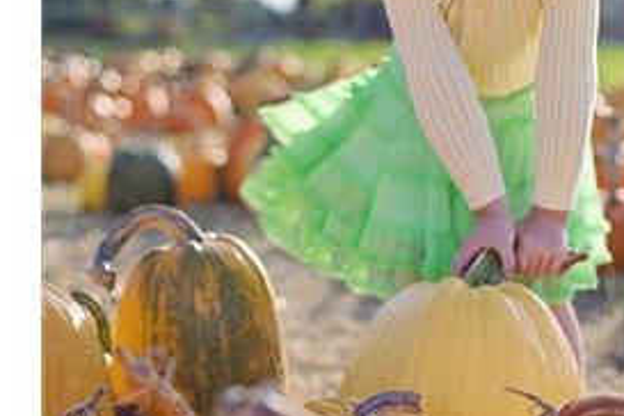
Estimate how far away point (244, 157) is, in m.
7.48
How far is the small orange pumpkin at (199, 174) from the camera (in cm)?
748.0
